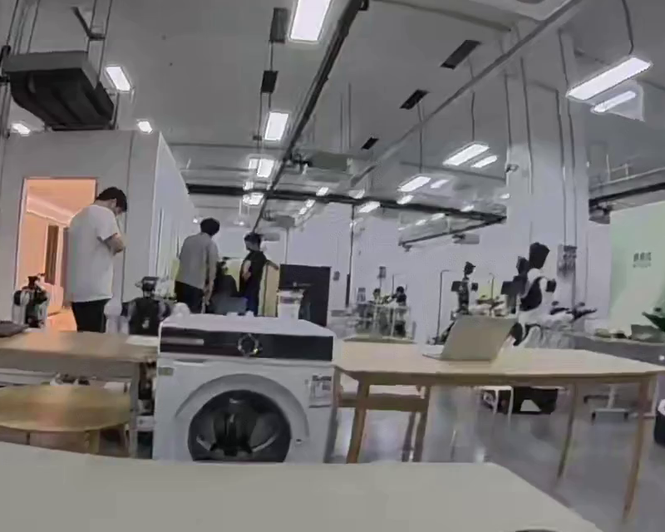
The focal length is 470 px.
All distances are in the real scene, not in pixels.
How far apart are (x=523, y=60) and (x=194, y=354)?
7.084 m

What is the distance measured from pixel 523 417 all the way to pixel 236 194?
6.617 m

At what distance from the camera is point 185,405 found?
1423 millimetres

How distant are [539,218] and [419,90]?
13.744 ft

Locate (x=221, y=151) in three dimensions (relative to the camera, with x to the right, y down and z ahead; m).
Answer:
(-2.181, -2.351, 9.271)

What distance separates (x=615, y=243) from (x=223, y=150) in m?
7.253

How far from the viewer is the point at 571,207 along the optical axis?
653.9 centimetres

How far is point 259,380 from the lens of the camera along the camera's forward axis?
1475mm

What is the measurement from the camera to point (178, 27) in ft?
22.661

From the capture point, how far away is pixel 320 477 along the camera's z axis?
98.7 centimetres

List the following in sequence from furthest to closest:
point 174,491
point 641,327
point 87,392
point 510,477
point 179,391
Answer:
point 641,327 > point 87,392 > point 179,391 > point 510,477 > point 174,491

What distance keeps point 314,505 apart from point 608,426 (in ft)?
12.789

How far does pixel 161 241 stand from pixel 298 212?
287.9 cm

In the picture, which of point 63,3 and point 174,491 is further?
point 63,3

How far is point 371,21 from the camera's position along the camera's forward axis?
22.720 ft

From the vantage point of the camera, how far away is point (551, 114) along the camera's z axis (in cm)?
658.3

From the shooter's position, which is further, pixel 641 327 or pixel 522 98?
pixel 522 98

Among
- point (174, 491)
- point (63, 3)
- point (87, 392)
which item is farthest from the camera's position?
point (63, 3)

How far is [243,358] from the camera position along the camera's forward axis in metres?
1.463

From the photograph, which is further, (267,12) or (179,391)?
(267,12)

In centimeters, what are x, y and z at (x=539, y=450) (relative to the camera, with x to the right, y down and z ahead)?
(151.1, 123.3, 300.7)

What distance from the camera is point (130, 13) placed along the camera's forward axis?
632.8cm

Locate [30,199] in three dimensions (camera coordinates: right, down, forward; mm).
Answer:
(-4410, -1092, 5987)
